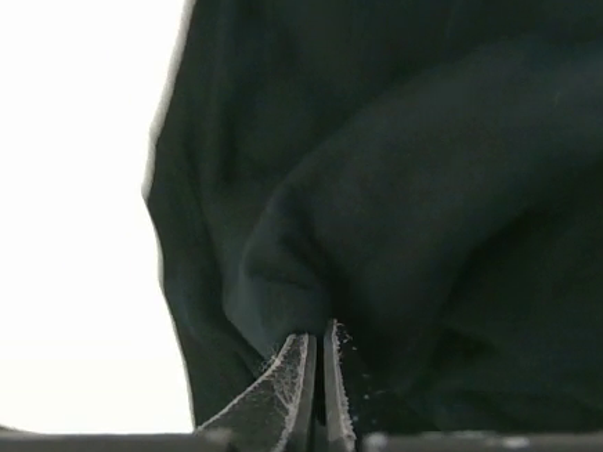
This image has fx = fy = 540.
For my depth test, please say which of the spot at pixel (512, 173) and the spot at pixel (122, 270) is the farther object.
The spot at pixel (122, 270)
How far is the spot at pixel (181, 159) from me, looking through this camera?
28.2 cm
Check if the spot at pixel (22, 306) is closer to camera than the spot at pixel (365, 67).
No
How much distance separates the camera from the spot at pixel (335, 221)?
21.7 cm
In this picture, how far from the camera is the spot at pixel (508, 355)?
21.9 cm
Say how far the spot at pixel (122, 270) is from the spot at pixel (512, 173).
20.3 cm
